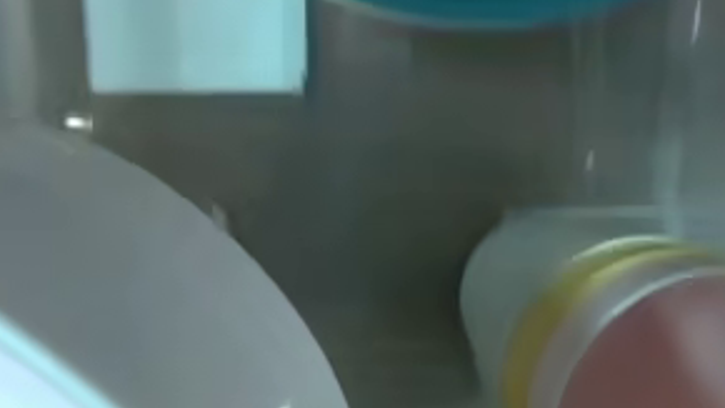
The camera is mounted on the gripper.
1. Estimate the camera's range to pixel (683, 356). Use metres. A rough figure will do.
0.19
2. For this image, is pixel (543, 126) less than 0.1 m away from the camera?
no
